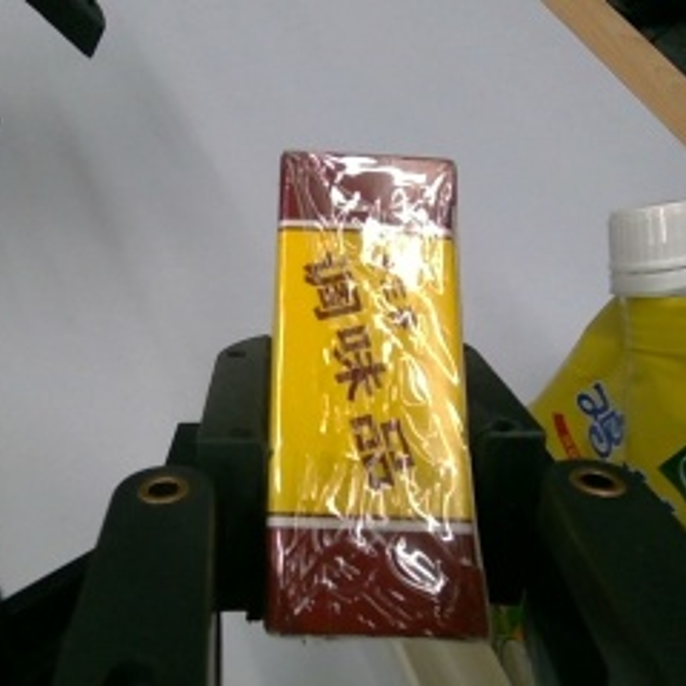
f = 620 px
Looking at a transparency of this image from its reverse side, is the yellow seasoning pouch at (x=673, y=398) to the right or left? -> left
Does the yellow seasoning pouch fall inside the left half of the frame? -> no
